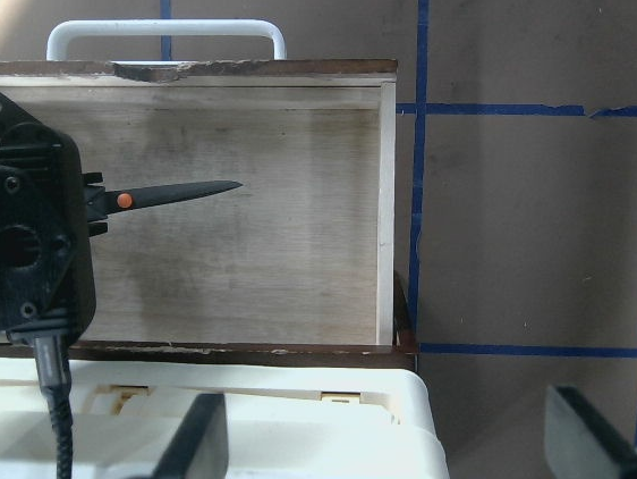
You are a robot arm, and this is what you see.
**Question:** how far forward must the claw go to be level with the handle
Report lengths in centimetres. Digits only.
**Answer:** 21.2

**Question:** The handle: left or right of the hand?
**Answer:** left

**Question:** To have my jaws aim straight at the handle, which way in my camera view: up or down?
**Answer:** up

